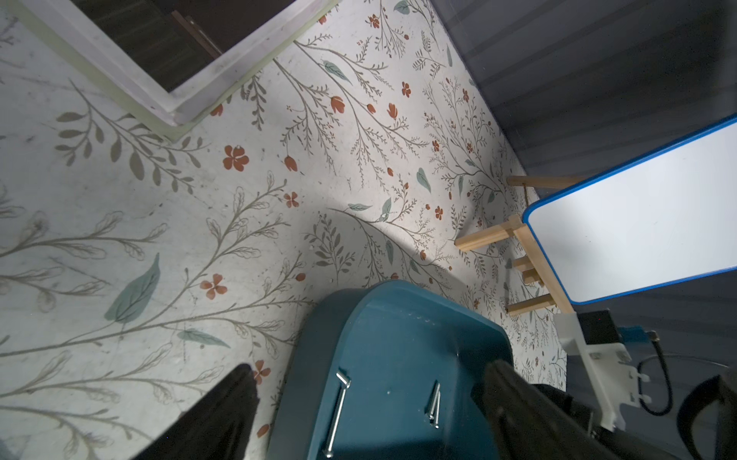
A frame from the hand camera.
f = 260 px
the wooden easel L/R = right
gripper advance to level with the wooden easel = 19.3 cm
